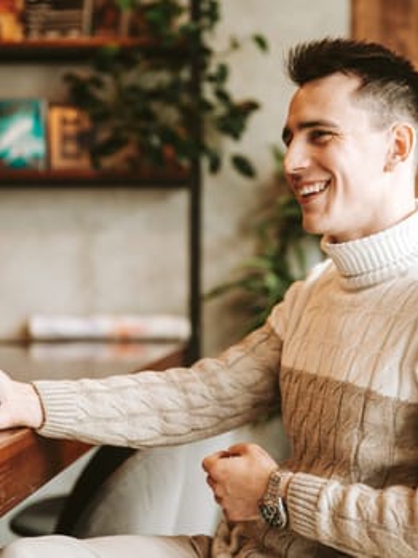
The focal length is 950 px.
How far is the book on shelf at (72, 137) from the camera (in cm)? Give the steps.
Edge pixels: (69, 105), (69, 170)
Real size ≈ 23.9 cm
Size in pixels = 170 - 105 = 65 px
Distance = focal length * real size / size in pixels = 950 * 23.9 / 65 = 349.3 cm
